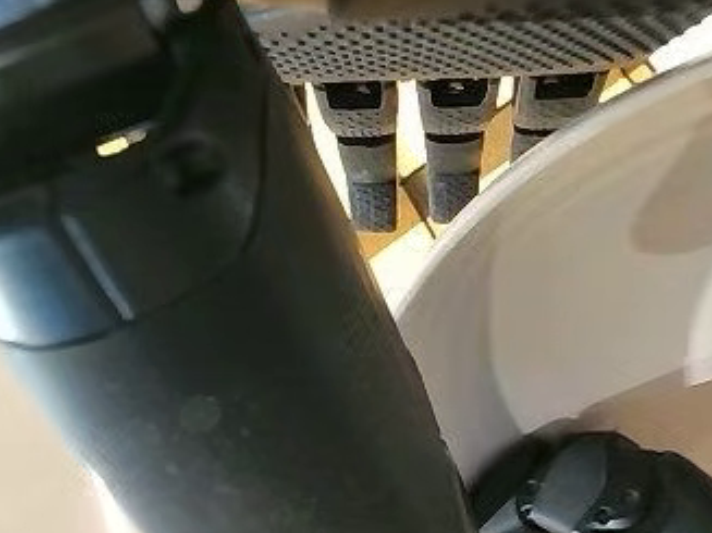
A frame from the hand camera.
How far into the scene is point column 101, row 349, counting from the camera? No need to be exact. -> 52 millimeters
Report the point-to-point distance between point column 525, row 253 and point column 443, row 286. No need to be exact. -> 19 millimeters
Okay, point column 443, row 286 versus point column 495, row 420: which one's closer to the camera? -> point column 443, row 286
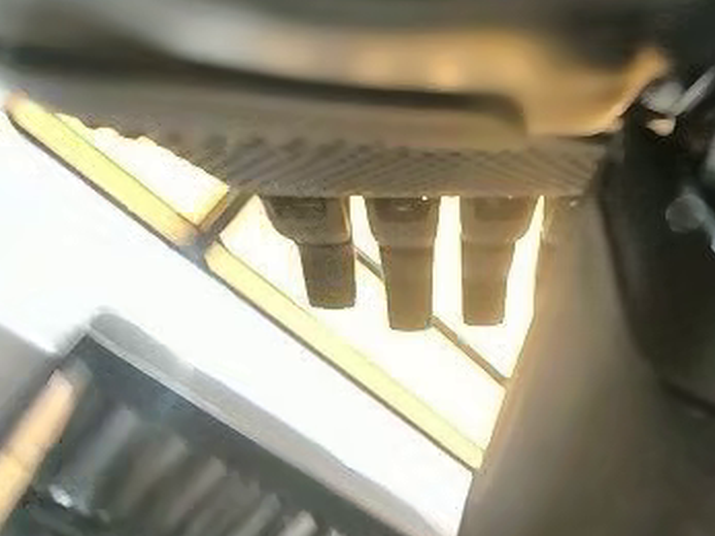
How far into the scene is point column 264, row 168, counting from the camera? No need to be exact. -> 77 millimeters
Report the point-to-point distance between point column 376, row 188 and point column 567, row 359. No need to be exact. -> 34 millimeters
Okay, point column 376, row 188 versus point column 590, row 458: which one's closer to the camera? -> point column 590, row 458
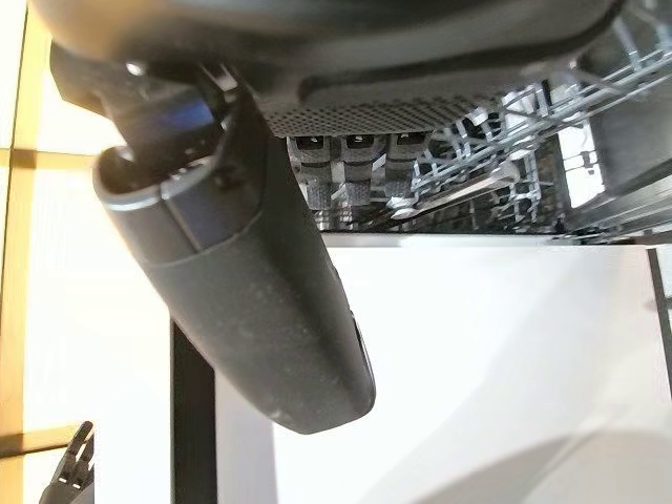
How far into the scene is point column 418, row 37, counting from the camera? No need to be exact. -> 47 millimeters
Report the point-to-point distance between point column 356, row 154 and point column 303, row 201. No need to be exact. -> 92 millimeters
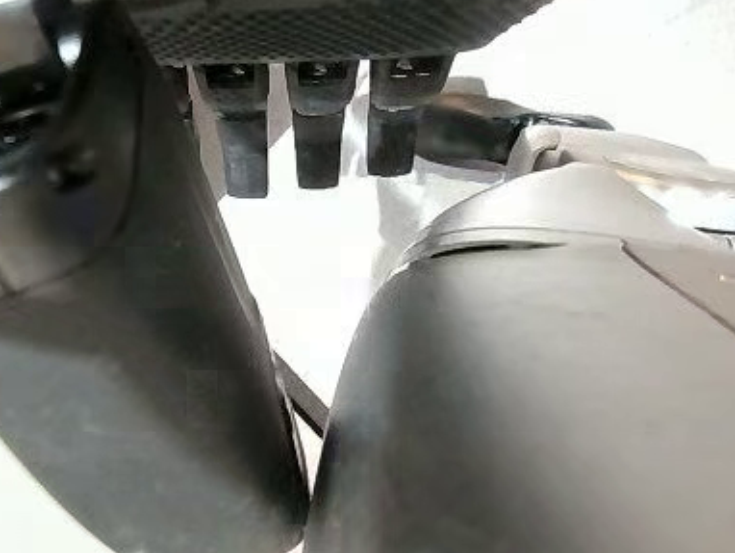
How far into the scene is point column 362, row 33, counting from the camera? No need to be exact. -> 78 millimeters
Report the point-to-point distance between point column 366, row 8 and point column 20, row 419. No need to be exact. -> 60 millimeters
